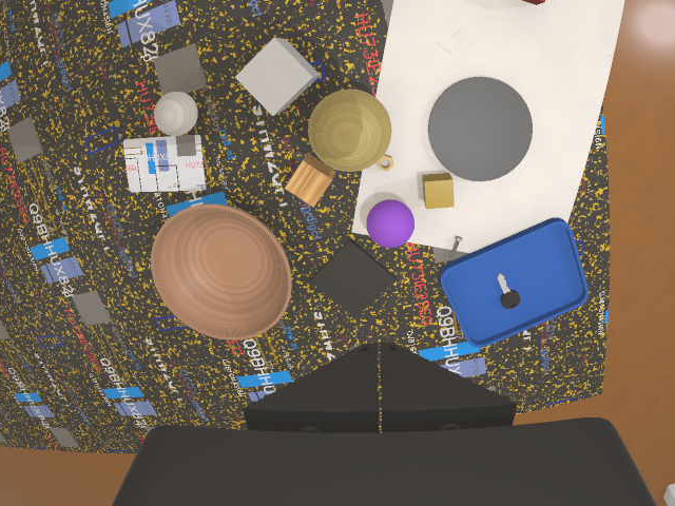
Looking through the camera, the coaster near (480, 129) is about 14.7 inches away.
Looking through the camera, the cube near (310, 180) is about 15.0 inches away.
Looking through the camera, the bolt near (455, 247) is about 16.5 inches away.
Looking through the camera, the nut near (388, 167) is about 15.5 inches away.
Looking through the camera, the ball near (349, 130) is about 12.8 inches away.
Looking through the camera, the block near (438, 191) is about 14.9 inches away.
